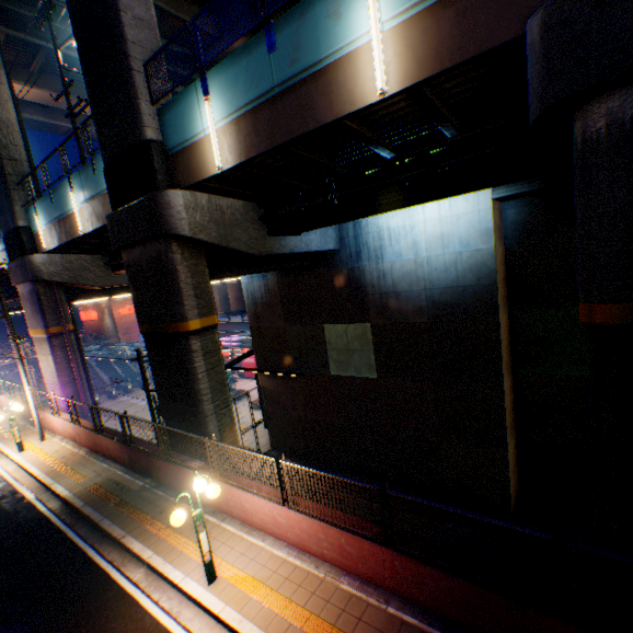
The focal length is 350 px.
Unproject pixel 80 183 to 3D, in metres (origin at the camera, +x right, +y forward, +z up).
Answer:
(-10.31, 15.25, 5.79)

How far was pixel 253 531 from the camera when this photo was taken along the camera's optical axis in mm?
8567

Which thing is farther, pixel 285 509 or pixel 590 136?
pixel 285 509

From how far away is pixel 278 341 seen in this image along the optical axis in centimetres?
2253

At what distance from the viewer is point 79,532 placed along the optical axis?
385 inches

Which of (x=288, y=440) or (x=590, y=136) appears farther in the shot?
(x=288, y=440)

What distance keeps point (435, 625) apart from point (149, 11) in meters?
17.4

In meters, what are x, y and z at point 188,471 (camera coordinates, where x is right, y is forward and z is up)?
(-3.75, 10.08, -4.55)

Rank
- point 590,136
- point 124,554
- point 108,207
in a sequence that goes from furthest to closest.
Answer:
point 108,207 > point 124,554 > point 590,136

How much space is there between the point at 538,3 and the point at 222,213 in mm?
9635

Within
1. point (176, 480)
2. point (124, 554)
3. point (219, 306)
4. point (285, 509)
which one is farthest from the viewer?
point (219, 306)

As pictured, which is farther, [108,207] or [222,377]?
[108,207]

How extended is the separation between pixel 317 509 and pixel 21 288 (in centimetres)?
2314

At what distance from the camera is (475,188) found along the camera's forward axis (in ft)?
35.4

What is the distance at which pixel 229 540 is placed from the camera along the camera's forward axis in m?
8.41

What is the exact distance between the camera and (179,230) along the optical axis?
11053 mm

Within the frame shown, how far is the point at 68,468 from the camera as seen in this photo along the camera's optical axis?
13.4 m

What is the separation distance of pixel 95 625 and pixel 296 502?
4664 millimetres

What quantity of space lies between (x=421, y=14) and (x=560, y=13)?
2568 millimetres

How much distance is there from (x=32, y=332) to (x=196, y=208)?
1742cm

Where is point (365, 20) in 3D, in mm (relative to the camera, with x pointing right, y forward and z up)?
(943, 7047, 5786)

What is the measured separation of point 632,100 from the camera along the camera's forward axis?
15.2 ft

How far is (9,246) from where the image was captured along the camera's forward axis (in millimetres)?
20502
